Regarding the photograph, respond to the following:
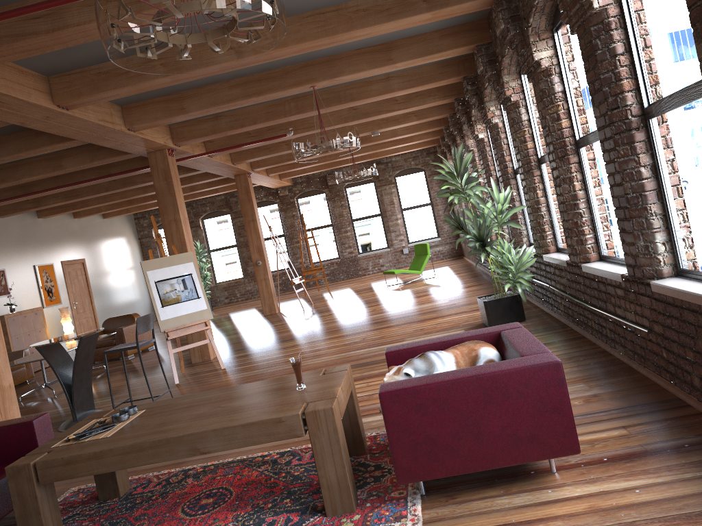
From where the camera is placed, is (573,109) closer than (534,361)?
No

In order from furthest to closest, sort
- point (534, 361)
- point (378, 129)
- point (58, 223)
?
point (58, 223)
point (378, 129)
point (534, 361)

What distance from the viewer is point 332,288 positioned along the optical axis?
16.3m

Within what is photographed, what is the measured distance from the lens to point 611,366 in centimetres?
446

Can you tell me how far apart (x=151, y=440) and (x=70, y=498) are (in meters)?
1.49

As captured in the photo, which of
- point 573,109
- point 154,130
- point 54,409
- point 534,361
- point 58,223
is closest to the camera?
point 534,361

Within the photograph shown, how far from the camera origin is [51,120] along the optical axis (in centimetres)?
606

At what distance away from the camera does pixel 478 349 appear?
339 centimetres

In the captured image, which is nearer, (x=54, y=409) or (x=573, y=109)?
(x=573, y=109)

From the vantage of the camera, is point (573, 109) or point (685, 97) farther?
point (573, 109)

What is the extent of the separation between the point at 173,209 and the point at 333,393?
6064 millimetres

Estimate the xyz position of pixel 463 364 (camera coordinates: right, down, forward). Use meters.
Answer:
(0.62, 0.72, 3.35)

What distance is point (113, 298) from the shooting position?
16.0 m

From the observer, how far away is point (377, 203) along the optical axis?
17.8 m

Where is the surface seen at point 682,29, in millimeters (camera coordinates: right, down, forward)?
(1697, -1055, 3110)

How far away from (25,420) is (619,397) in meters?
3.86

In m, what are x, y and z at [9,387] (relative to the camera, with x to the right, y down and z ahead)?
(-2.52, 1.13, 4.48)

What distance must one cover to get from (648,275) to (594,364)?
1.09 meters

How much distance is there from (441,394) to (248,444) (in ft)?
3.25

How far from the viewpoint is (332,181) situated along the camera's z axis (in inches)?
688

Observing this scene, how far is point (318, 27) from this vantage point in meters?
5.46

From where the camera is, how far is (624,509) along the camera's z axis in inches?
99.3

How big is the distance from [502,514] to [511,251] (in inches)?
187
